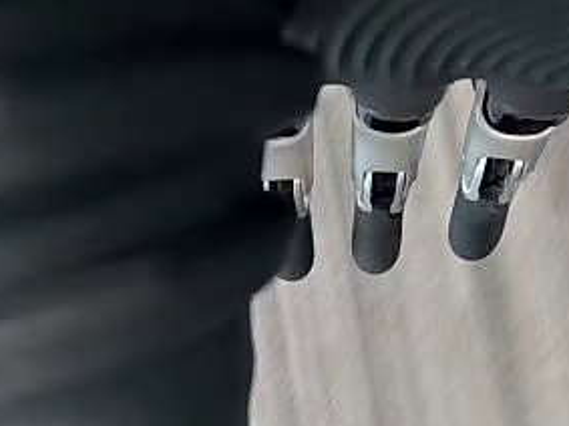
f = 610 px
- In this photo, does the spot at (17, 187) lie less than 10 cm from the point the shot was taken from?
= yes
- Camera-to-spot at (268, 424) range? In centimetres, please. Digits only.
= 73.4
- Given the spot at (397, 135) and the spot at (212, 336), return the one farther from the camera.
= spot at (397, 135)
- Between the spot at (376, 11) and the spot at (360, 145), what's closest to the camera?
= spot at (376, 11)
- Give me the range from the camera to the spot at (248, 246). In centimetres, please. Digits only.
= 6.4
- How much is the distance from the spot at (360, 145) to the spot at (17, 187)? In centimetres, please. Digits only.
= 12.1
